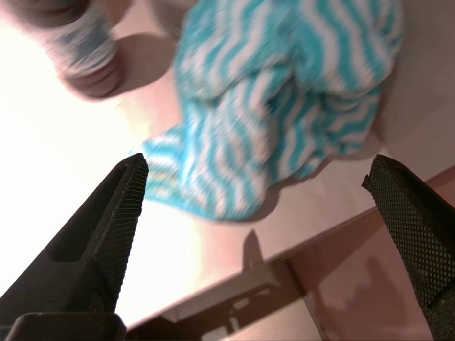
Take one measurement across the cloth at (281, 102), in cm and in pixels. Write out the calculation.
Physical size: about 16.9 cm
Opposite edges: (174, 65), (366, 133)
Size in the image = sqrt((366 - 174)^2 + (133 - 65)^2) = 204 px
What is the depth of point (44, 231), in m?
0.280
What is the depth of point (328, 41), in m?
0.179
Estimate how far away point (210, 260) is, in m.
0.272
